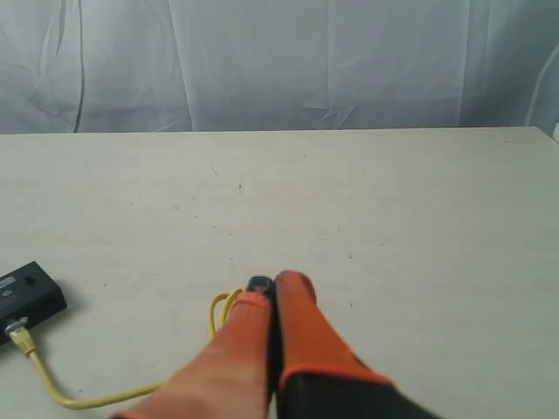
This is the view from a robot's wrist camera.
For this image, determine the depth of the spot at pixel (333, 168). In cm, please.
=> 57.8 centimeters
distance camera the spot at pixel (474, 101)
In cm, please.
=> 72.7 centimeters
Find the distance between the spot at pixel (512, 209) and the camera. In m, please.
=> 0.479 meters
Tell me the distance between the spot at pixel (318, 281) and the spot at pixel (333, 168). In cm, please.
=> 22.0 centimeters
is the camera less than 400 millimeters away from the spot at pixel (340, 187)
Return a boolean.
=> false
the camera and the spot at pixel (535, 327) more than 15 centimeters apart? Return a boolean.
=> true
